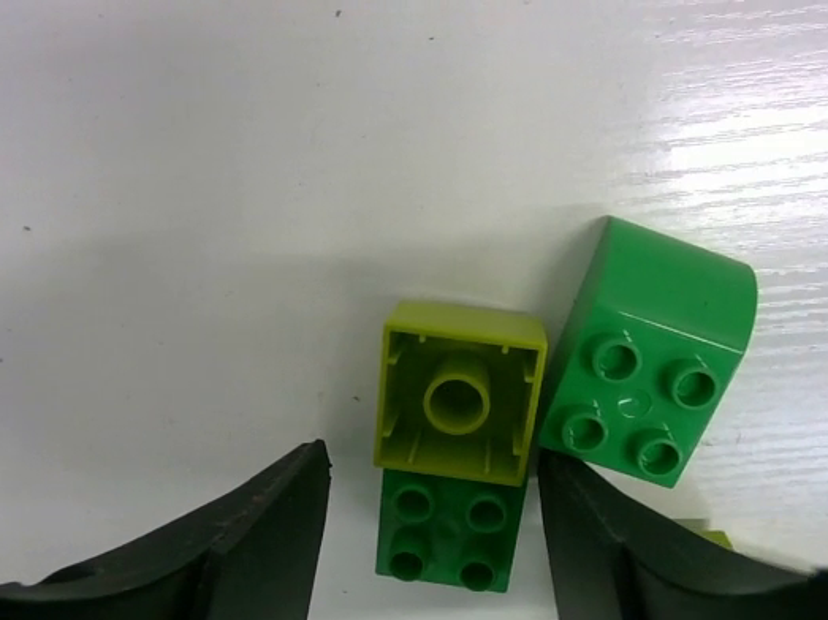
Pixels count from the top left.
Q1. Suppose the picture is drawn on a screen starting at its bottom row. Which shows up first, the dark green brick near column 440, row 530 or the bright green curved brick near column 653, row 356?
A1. the dark green brick

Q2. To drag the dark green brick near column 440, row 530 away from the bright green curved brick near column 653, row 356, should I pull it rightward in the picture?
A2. no

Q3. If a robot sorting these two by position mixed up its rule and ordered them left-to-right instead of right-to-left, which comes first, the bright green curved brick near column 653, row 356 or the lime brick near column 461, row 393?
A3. the lime brick

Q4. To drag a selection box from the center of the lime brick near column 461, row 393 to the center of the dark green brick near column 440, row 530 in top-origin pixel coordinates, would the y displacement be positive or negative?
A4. positive

